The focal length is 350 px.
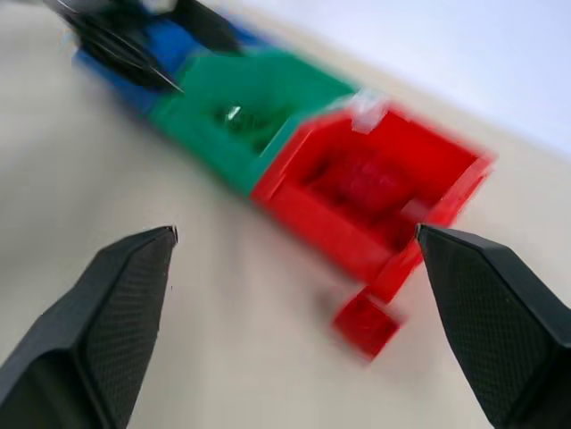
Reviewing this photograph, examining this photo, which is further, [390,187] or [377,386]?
[390,187]

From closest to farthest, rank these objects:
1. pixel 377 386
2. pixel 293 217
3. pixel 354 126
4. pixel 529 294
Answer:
pixel 529 294 → pixel 377 386 → pixel 293 217 → pixel 354 126

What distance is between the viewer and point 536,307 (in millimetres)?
60

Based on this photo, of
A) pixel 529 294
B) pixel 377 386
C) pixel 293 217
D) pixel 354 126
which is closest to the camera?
pixel 529 294

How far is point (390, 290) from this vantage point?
215 mm

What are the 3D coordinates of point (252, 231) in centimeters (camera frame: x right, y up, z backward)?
(-2.2, -1.4, -26.7)

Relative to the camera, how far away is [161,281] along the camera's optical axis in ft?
0.295

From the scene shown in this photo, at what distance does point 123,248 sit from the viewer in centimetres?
7.6

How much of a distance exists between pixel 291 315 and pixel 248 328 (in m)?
0.029

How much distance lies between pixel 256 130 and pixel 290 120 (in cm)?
7.6

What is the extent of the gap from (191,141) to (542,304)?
10.15 inches

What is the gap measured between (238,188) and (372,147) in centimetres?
15.4

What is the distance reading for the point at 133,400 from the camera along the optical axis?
0.072 m

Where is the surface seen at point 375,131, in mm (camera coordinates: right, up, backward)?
(93, 80, -346)

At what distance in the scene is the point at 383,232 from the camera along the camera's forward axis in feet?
0.868

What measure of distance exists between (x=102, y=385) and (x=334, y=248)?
185mm

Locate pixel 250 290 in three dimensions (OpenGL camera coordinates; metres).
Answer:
(-0.019, -0.050, -0.226)

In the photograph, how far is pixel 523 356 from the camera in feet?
0.200

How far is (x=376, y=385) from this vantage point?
0.192 m

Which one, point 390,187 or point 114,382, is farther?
point 390,187

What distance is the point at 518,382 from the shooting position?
0.062 meters

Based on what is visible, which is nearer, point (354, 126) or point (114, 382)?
point (114, 382)

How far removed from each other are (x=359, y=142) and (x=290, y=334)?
201 millimetres
